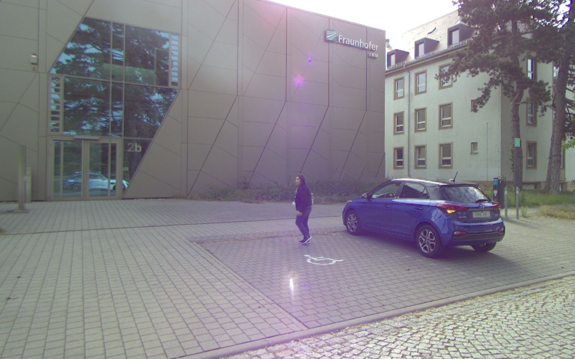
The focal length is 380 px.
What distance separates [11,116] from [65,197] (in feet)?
11.6

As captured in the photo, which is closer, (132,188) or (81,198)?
(81,198)

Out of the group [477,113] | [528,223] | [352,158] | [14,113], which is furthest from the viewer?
[477,113]

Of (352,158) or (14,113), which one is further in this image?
(352,158)

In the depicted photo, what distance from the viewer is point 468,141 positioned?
3174 centimetres

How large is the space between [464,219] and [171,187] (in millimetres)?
13820

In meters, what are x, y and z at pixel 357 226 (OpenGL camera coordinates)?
(1.76, -1.13, -9.62)

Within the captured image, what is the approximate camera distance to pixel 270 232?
931 cm

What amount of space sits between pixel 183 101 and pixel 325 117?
795 centimetres

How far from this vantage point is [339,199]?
17566 millimetres

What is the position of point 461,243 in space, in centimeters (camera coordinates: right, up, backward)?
(384, -135, -837)

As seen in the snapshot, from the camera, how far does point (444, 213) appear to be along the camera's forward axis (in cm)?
713

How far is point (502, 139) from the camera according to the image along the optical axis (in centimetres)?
2960

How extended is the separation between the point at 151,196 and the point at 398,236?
471 inches

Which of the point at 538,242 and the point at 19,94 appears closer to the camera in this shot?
the point at 538,242

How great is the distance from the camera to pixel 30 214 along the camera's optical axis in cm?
1150

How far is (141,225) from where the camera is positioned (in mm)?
9909

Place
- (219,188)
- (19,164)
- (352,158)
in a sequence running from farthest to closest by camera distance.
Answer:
(352,158) > (219,188) > (19,164)

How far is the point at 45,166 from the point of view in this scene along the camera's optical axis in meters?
15.7

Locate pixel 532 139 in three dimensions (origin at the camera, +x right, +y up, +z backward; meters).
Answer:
(20.68, 3.24, -31.53)

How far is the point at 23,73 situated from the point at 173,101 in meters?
5.65

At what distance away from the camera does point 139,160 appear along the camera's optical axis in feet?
56.6

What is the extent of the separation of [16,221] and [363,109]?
17955 millimetres
